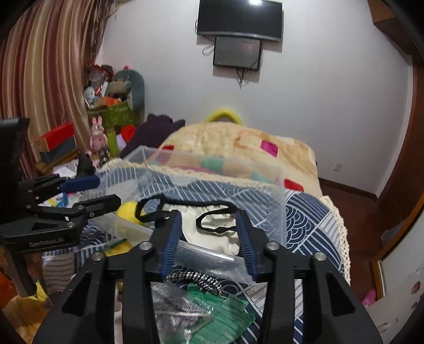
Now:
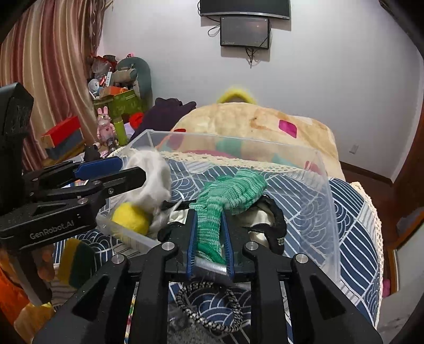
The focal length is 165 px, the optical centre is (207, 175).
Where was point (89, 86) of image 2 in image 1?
[85, 94]
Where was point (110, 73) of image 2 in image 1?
[106, 83]
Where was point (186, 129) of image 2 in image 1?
[174, 145]
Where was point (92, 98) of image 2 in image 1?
[87, 107]
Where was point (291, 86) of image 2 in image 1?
[277, 107]
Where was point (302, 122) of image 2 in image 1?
[284, 143]
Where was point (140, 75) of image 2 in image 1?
[135, 88]
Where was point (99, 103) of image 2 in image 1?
[93, 112]
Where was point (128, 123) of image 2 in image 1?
[120, 135]
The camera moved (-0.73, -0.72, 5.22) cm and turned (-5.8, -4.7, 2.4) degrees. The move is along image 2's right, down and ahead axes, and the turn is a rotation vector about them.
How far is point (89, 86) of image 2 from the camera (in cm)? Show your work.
Same point in image 1: (85, 94)
Lens distortion: too large to triangulate
Depth ~ 126.0 cm
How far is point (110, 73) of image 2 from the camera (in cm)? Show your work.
Same point in image 1: (106, 83)
Lens distortion: too large to triangulate
Depth ~ 126.0 cm
